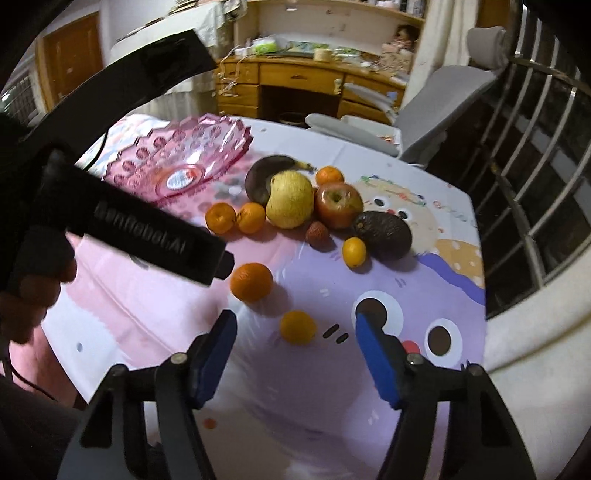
Under 200 millimetres from the camera, the spot at pixel <415, 233>? -> No
distance camera the spot at pixel <438, 287> -> 270 millimetres
How far off is the spot at pixel <145, 194> from whoever took this picture? -> 327 millimetres
Quick one: depth of the spot at pixel <166, 130>? -> 363 millimetres
How far are the spot at pixel <488, 239> and the spot at pixel <438, 287> from each other? -> 365 millimetres
Is the spot at pixel <488, 239> more in the foreground than the spot at pixel <130, 247>? -> No
how about the spot at pixel <276, 88>, is it farther than 2000 millimetres from the camera -> No
